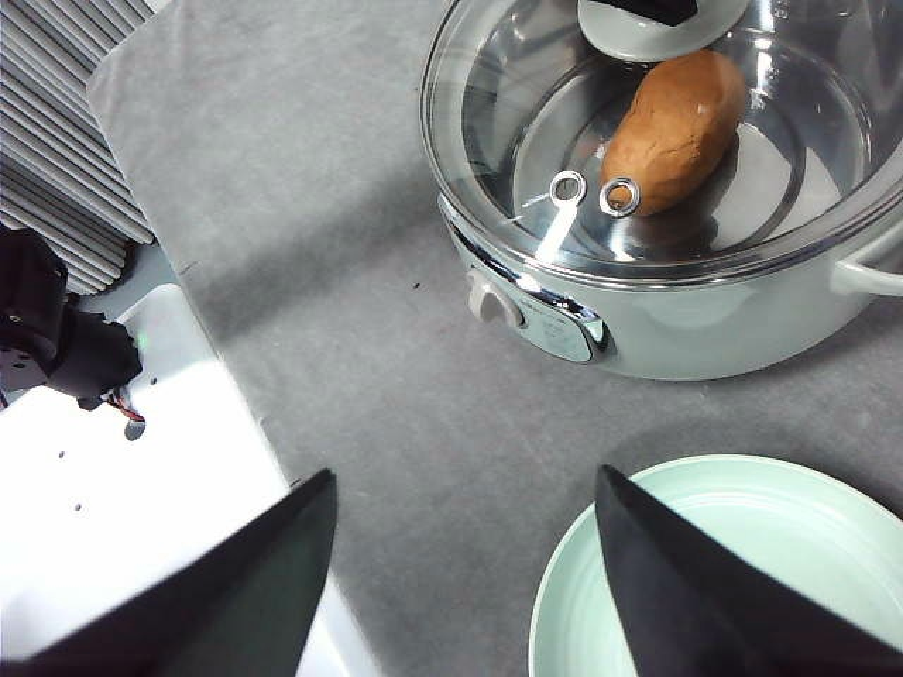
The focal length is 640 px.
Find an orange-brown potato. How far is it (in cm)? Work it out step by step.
Pixel: (672, 140)
Edge pixels: (631, 108), (721, 157)
Size in the image = √((721 - 631)² + (157 - 108)²) = 102 px
Physical size ≈ 5.4 cm
Depth = focal length × physical size / size in the image = 640 × 5.4 / 102 = 33.9 cm
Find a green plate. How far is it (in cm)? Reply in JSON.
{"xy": [804, 528], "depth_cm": 31.9}
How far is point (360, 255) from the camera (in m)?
0.48
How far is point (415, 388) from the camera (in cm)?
42.5
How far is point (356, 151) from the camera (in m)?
0.52
